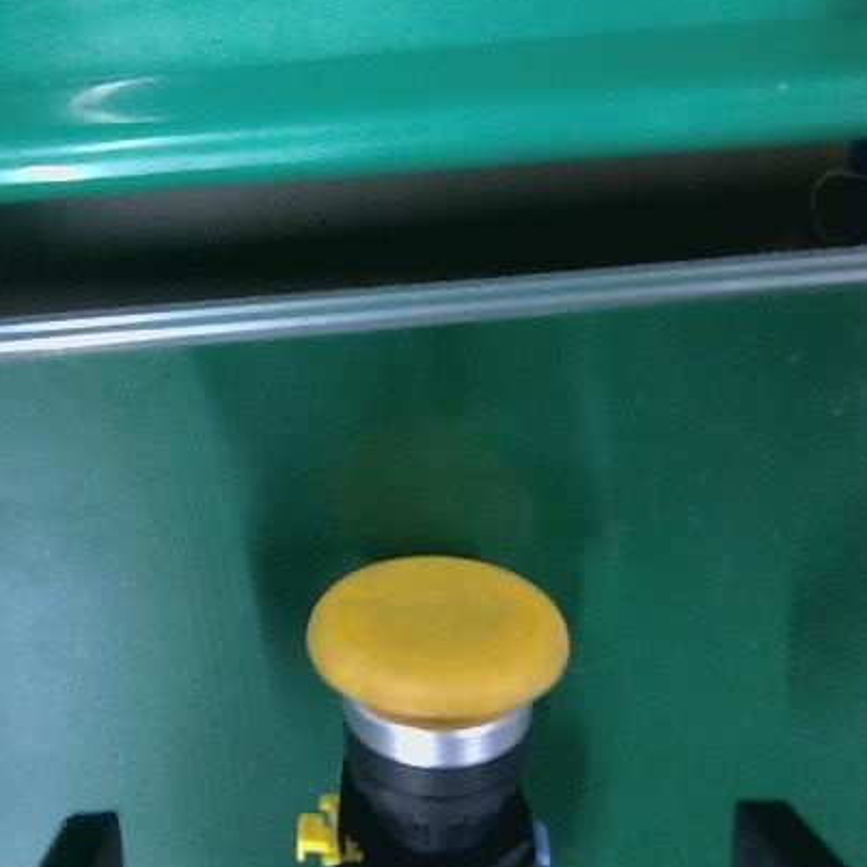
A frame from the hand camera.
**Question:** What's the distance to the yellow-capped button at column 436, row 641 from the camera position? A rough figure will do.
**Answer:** 15 cm

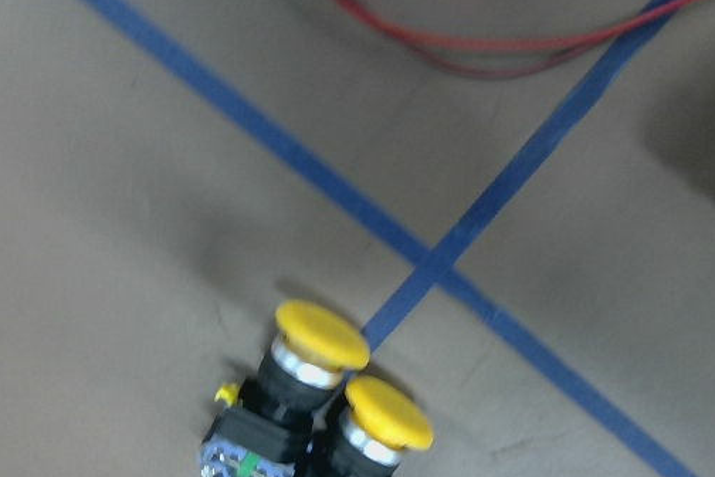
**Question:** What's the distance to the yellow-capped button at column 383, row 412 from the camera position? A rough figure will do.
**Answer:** 24 cm

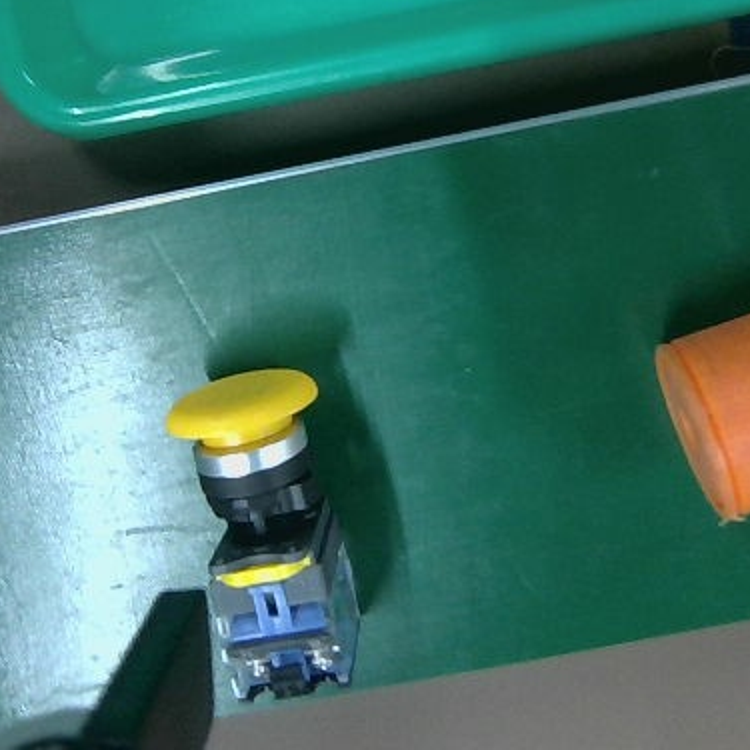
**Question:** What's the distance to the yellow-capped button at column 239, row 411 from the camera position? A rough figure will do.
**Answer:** 23 cm

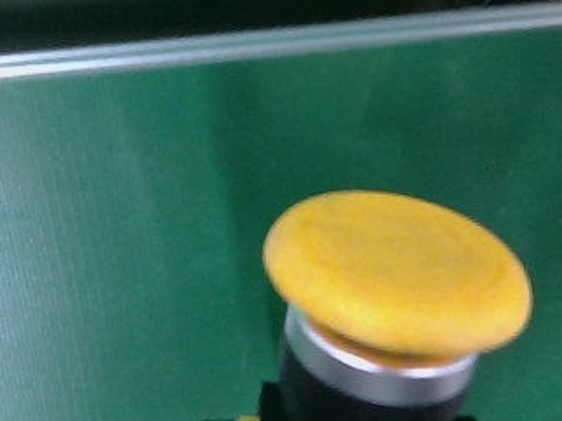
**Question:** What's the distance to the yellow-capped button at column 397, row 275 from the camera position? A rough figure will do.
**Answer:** 13 cm

